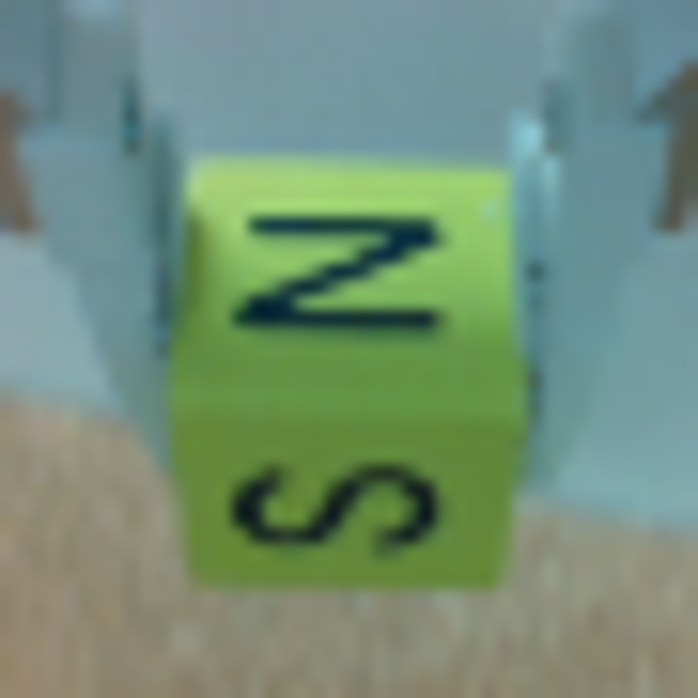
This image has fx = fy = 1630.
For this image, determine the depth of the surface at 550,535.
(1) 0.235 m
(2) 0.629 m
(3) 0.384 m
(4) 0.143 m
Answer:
3
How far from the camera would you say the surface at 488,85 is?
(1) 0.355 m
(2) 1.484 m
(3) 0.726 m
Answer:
1
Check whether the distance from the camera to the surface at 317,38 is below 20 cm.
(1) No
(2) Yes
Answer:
1
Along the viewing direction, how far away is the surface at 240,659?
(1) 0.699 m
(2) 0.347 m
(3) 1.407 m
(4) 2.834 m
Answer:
2
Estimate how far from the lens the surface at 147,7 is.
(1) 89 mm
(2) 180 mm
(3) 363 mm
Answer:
3
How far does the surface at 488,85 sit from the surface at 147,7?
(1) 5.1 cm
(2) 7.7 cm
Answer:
2
